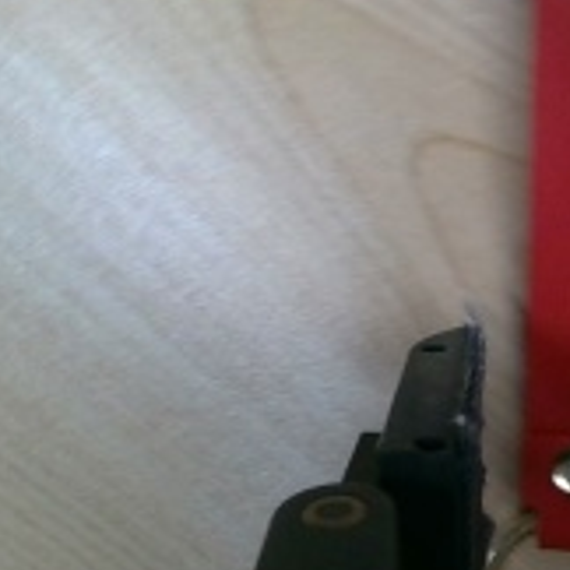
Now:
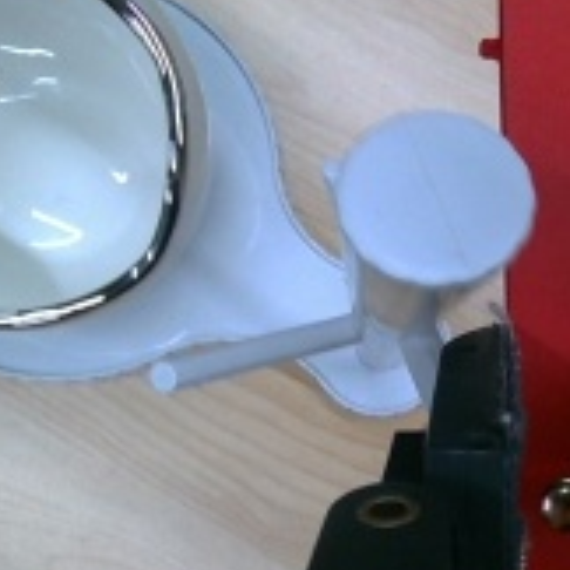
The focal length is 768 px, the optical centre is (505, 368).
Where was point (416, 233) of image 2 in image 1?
moved
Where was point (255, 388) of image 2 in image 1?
out of view
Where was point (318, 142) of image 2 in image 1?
out of view
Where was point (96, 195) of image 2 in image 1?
out of view
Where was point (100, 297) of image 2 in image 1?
out of view
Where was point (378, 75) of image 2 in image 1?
out of view
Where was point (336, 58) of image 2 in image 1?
out of view
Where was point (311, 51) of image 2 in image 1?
out of view
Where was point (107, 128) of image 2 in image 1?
out of view
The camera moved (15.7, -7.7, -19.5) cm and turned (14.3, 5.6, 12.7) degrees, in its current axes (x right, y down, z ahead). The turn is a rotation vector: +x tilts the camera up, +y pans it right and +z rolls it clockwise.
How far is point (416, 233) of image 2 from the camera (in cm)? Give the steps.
Same point in image 1: it moved, so can't triangulate
Depth by eye: about 7.1 cm
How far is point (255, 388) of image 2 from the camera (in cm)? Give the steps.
Same point in image 1: out of view, so can't triangulate
Depth by eye: about 32.2 cm
